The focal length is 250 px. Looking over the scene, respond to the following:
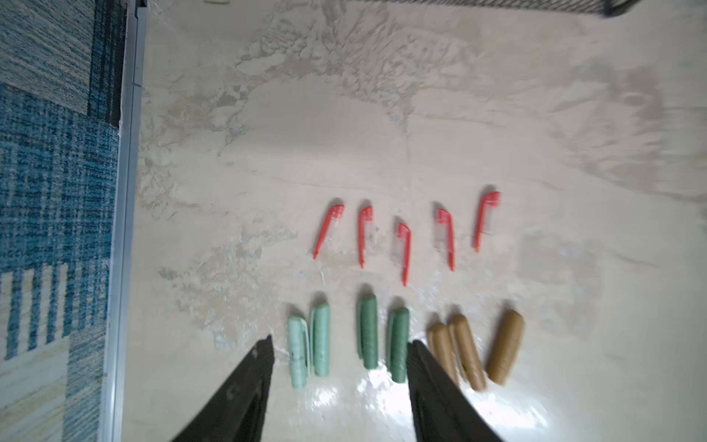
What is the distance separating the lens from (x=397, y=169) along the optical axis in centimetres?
22.6

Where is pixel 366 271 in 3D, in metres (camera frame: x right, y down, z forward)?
(0.025, 0.049, 0.226)

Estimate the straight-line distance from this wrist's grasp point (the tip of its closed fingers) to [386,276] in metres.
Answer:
0.138

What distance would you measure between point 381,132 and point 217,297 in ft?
0.691

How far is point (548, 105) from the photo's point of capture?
221mm

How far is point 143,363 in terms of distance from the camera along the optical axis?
235mm

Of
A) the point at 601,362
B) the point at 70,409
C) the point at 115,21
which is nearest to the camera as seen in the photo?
the point at 601,362

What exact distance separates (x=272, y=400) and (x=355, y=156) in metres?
0.224

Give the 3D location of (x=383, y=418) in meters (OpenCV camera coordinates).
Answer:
(0.040, 0.172, 0.222)

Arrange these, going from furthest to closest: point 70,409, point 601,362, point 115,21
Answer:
point 115,21 > point 70,409 > point 601,362

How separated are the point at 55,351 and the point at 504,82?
1.589 ft

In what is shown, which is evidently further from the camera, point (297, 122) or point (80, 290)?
point (80, 290)

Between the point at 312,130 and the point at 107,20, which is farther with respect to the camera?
the point at 107,20

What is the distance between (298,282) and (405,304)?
99mm

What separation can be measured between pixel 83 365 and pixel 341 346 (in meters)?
0.281

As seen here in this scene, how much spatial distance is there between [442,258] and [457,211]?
0.137ft

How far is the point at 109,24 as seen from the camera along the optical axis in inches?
10.77

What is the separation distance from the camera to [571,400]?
0.215 meters

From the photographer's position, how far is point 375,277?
225 millimetres

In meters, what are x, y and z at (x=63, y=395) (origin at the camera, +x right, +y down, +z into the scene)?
(-0.275, 0.170, 0.247)

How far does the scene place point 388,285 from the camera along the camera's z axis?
22.4 centimetres

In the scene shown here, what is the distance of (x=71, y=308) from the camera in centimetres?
25.1

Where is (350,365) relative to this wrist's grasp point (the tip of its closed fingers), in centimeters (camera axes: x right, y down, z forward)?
(1.1, 7.8, 13.1)

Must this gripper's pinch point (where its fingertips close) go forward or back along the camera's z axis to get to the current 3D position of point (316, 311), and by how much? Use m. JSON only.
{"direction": "forward", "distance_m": 0.124}

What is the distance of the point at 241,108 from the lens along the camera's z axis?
0.773ft

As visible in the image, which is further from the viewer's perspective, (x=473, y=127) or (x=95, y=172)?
(x=95, y=172)

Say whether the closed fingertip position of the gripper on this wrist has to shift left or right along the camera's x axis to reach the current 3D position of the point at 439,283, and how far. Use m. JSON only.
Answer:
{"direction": "right", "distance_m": 0.090}
